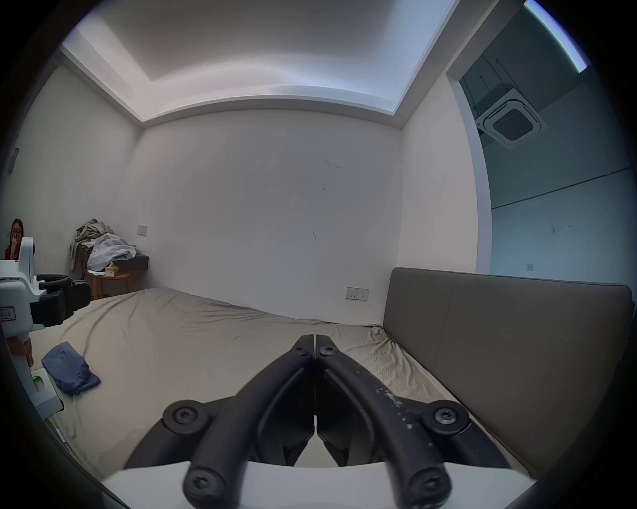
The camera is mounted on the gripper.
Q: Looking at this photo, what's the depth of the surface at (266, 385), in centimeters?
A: 6.0 cm
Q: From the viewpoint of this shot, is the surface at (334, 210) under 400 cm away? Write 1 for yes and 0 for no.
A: 1
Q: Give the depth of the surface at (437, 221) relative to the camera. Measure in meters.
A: 0.929 m
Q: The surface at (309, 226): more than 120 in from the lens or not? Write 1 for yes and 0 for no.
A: 0
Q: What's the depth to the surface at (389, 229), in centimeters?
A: 143.3 cm
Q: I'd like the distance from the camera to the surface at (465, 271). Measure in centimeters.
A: 66.5 cm
